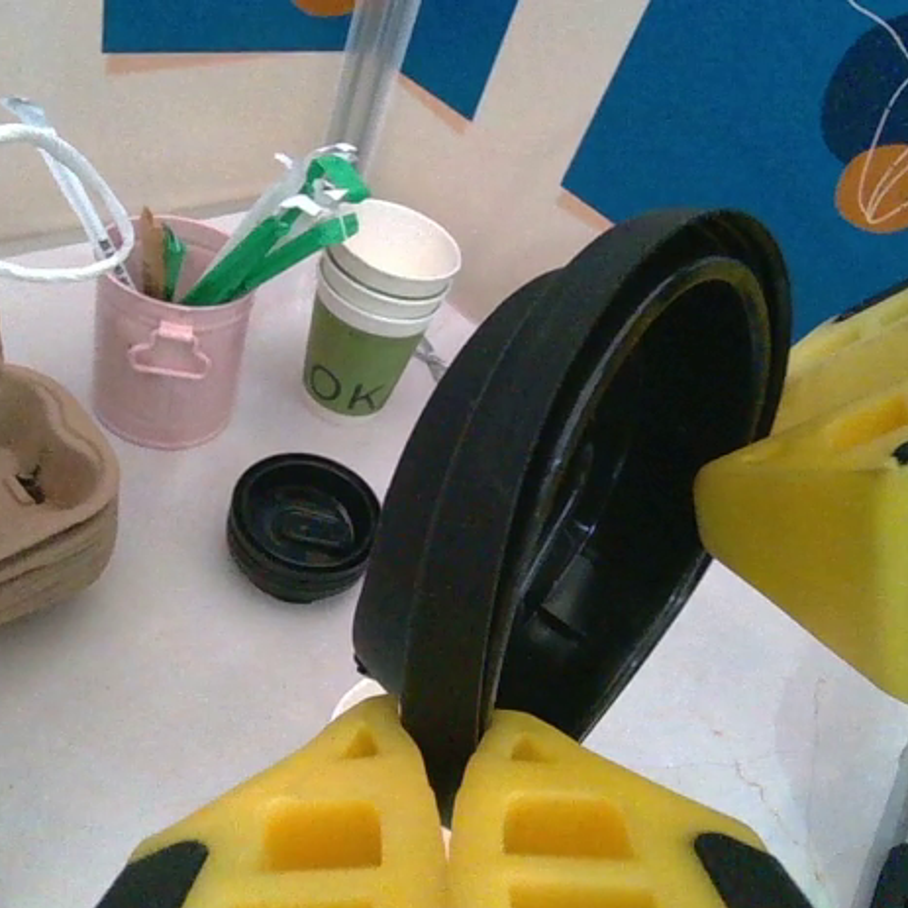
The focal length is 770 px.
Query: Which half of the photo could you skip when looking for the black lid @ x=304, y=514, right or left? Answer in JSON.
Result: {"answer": "right"}
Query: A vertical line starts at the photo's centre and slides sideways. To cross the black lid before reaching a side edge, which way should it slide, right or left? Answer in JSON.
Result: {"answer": "left"}
